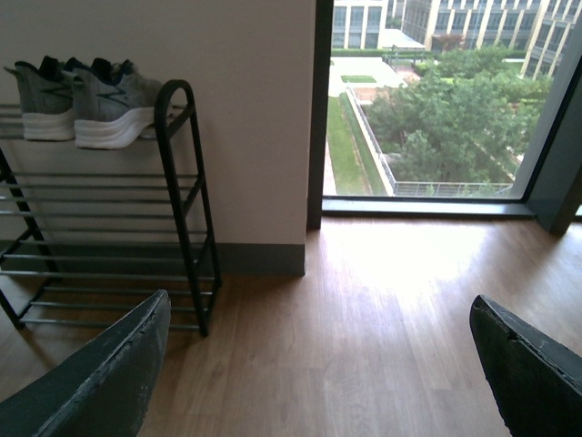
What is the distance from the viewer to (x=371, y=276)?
1064 millimetres

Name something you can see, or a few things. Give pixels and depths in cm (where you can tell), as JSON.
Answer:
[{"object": "shoes", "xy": [83, 96], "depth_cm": 55.5}, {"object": "rack", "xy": [186, 182]}]

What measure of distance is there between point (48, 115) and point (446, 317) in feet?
3.17

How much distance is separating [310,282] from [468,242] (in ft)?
1.89

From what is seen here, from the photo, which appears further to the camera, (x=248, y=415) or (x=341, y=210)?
(x=341, y=210)

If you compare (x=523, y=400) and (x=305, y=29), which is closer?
(x=523, y=400)

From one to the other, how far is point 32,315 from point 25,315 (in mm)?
17

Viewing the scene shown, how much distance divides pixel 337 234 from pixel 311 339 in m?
0.44

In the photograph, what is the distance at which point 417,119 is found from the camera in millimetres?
1233

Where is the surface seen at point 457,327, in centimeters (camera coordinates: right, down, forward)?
(42.1, 26.4, 90.8)

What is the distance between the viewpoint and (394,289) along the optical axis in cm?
101.5

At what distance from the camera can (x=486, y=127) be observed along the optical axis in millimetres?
1239

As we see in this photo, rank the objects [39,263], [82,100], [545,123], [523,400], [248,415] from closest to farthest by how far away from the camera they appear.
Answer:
1. [523,400]
2. [82,100]
3. [248,415]
4. [39,263]
5. [545,123]

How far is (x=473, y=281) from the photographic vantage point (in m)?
1.05

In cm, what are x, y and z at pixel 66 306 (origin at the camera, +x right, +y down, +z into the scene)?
(-57.1, 21.3, 91.4)

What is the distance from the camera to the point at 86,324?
875mm

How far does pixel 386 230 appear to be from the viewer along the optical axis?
1.25 metres

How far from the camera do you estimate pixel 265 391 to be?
76.9cm
